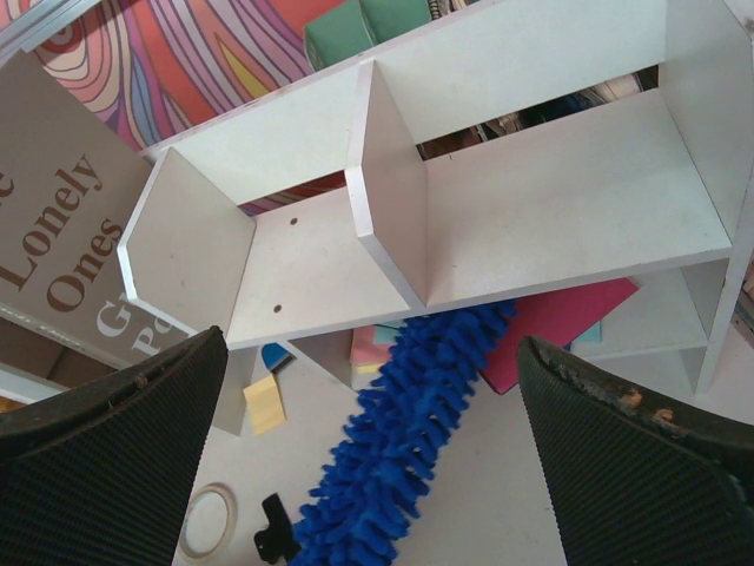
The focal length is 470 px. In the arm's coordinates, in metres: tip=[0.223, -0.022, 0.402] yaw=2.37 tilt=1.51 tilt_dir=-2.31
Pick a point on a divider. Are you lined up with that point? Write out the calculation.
Divider: pixel (385, 171)
Spot straight below the gripper: (488, 461)
Offset right in the picture ≈ -0.024 m
Offset up in the picture ≈ 0.164 m
Picture right, in the arm's axes = (cos(yaw), sin(yaw)) = (cos(2.37), sin(2.37)) = (-0.717, 0.697)
Picture up, in the arm's axes = (-sin(yaw), cos(yaw)) = (-0.697, -0.717)
Move = offset right × picture right + offset up × picture up = -0.024 × (-0.717, 0.697) + 0.164 × (-0.697, -0.717) = (-0.097, -0.134) m
Goal = tip + move = (0.223, -0.022) + (-0.097, -0.134) = (0.126, -0.156) m
Length of the move = √((-0.097)² + (-0.134)²) = 0.165 m
Lined up (within 0.02 m)? 0.165 ≥ 0.02, so no
